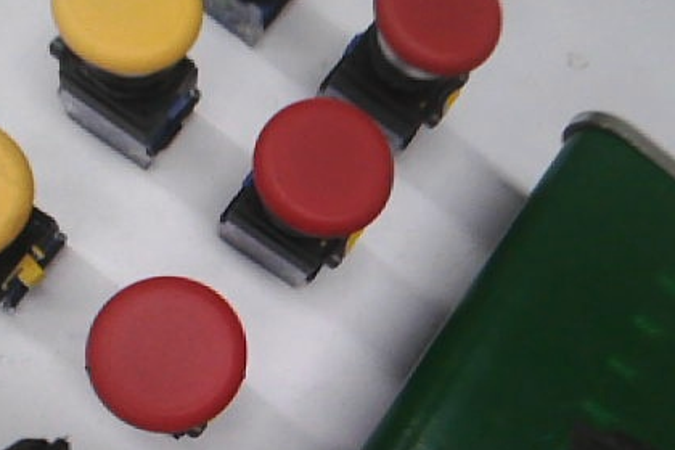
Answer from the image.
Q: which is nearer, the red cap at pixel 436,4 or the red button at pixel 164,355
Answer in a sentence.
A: Between the red button at pixel 164,355 and the red cap at pixel 436,4, the nearer to the camera turns out to be the red button.
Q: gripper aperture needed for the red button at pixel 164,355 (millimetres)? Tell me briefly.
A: The red button at pixel 164,355 is roughly 38 millimetres across.
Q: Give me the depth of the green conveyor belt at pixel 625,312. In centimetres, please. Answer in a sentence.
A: From the lens, the green conveyor belt at pixel 625,312 is about 22.9 centimetres away.
